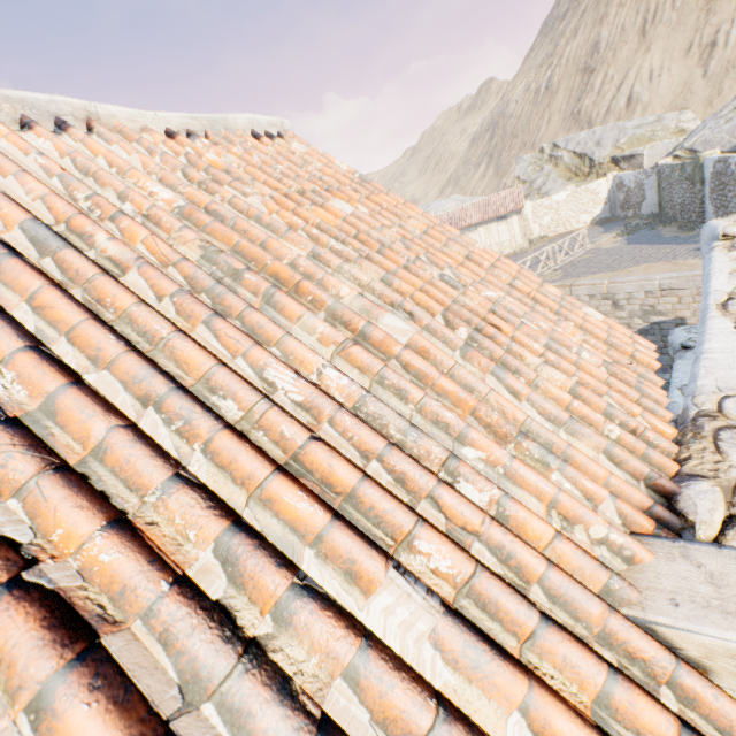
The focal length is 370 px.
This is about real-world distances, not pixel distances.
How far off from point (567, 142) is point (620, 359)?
3984cm

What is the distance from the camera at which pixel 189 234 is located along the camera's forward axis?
1.91m

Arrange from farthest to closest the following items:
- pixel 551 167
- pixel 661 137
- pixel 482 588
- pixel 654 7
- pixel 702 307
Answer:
pixel 654 7
pixel 551 167
pixel 661 137
pixel 702 307
pixel 482 588

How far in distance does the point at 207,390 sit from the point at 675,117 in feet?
132

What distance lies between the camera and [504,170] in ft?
202

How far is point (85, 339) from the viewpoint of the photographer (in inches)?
49.3

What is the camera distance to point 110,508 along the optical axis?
959 mm

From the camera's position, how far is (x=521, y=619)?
1083 millimetres

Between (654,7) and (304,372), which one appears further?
(654,7)

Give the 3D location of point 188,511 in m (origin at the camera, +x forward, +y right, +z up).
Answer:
(1.00, -0.49, -0.39)

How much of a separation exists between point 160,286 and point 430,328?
137 cm

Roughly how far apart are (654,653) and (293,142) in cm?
450

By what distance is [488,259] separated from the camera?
335 cm

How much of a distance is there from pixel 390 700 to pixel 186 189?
2.64 meters

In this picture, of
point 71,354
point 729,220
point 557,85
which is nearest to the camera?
point 71,354

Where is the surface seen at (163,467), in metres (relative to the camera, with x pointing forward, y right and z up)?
(1.04, -0.58, -0.28)

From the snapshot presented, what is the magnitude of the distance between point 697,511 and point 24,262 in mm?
2995

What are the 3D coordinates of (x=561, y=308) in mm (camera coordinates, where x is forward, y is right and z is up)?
(3051, 1606, 491)

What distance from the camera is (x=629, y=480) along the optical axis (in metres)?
1.83

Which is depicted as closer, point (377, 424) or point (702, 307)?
point (377, 424)

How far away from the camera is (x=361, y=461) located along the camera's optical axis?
4.38ft

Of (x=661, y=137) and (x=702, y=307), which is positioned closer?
(x=702, y=307)

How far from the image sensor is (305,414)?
1395mm
